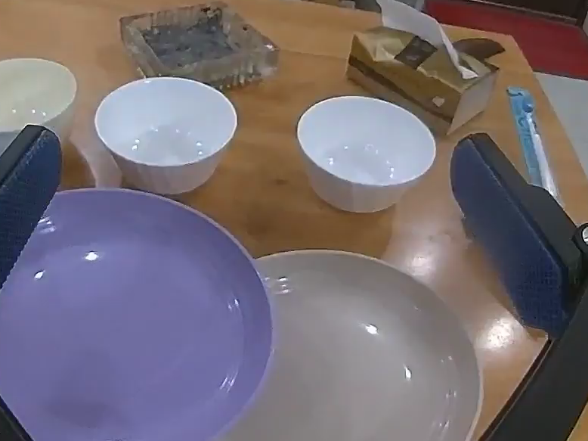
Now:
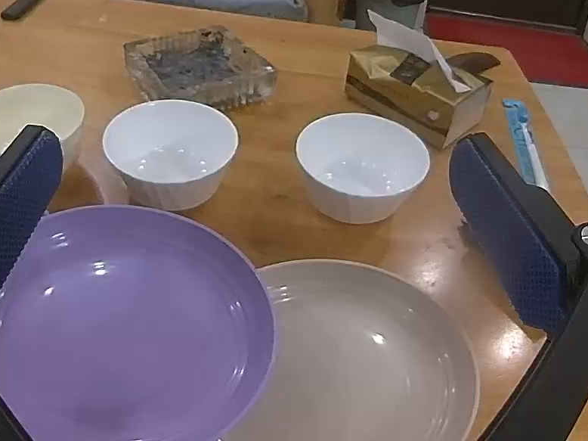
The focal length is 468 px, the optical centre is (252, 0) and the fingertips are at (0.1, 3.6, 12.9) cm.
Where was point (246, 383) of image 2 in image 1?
[243, 381]
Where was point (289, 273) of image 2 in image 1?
[289, 263]
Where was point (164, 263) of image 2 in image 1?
[158, 251]
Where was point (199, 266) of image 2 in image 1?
[195, 256]
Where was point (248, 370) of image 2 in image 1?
[244, 366]
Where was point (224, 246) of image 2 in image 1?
[220, 234]
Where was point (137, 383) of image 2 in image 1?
[131, 373]
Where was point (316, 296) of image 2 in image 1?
[317, 289]
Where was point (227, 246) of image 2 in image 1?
[224, 235]
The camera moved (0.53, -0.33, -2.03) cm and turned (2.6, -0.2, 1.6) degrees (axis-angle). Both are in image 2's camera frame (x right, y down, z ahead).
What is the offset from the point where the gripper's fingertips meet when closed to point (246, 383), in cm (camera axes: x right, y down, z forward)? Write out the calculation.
Same point in image 1: (243, 381)
Lens distortion: too large to triangulate
Depth ≈ 22.2 cm
Right of the camera ≈ -0.4 cm
Down from the camera ≈ 24.2 cm
Offset = (right, down, depth) − fingertips = (-0.4, 24.2, 22.2) − (0.1, 3.6, 12.9) = (-0.5, 20.6, 9.3) cm
Between the fingers? no
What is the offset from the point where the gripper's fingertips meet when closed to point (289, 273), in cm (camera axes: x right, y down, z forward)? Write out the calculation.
Same point in image 1: (289, 263)
Lens distortion: too large to triangulate
Depth ≈ 31.0 cm
Right of the camera ≈ 2.9 cm
Down from the camera ≈ 20.6 cm
Offset = (right, down, depth) − fingertips = (2.9, 20.6, 31.0) − (0.1, 3.6, 12.9) = (2.8, 17.0, 18.1) cm
Between the fingers? no
